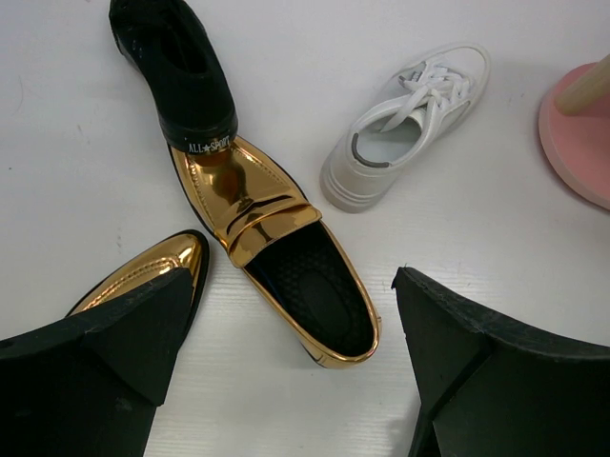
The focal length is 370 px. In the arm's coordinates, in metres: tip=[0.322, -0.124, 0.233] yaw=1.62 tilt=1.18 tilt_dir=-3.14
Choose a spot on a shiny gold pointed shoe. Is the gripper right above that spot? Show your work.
Shiny gold pointed shoe: at (251, 205)
Spot straight below the gripper: (281, 307)
Gap right in the picture ≈ -0.027 m
Gap up in the picture ≈ 0.087 m
Picture right, in the arm's axes = (cos(yaw), sin(yaw)) = (cos(1.62), sin(1.62)) = (-0.049, 0.999)
Picture up, in the arm's axes = (-sin(yaw), cos(yaw)) = (-0.999, -0.049)
Move = gap right × picture right + gap up × picture up = -0.027 × (-0.049, 0.999) + 0.087 × (-0.999, -0.049) = (-0.086, -0.031) m
Target = tip + move = (0.322, -0.124) + (-0.086, -0.031) = (0.236, -0.155) m
Length of the move = √((-0.086)² + (-0.031)²) = 0.091 m
Lined up (within 0.02 m)? 0.091 ≥ 0.02, so no
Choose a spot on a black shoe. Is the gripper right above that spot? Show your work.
Black shoe: at (159, 33)
Spot straight below the gripper: (281, 307)
Gap right in the picture ≈ -0.104 m
Gap up in the picture ≈ 0.218 m
Picture right, in the arm's axes = (cos(yaw), sin(yaw)) = (cos(1.62), sin(1.62)) = (-0.049, 0.999)
Picture up, in the arm's axes = (-sin(yaw), cos(yaw)) = (-0.999, -0.049)
Move = gap right × picture right + gap up × picture up = -0.104 × (-0.049, 0.999) + 0.218 × (-0.999, -0.049) = (-0.213, -0.115) m
Target = tip + move = (0.322, -0.124) + (-0.213, -0.115) = (0.109, -0.239) m
Length of the move = √((-0.213)² + (-0.115)²) = 0.242 m
Lined up (within 0.02 m)? 0.242 ≥ 0.02, so no
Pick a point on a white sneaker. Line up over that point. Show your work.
White sneaker: at (431, 95)
Spot straight below the gripper: (281, 307)
Gap right in the picture ≈ 0.133 m
Gap up in the picture ≈ 0.189 m
Picture right, in the arm's axes = (cos(yaw), sin(yaw)) = (cos(1.62), sin(1.62)) = (-0.049, 0.999)
Picture up, in the arm's axes = (-sin(yaw), cos(yaw)) = (-0.999, -0.049)
Move = gap right × picture right + gap up × picture up = 0.133 × (-0.049, 0.999) + 0.189 × (-0.999, -0.049) = (-0.195, 0.124) m
Target = tip + move = (0.322, -0.124) + (-0.195, 0.124) = (0.127, 0.000) m
Length of the move = √((-0.195)² + 0.124²) = 0.231 m
Lined up before moving (within 0.02 m)? 0.231 ≥ 0.02, so no
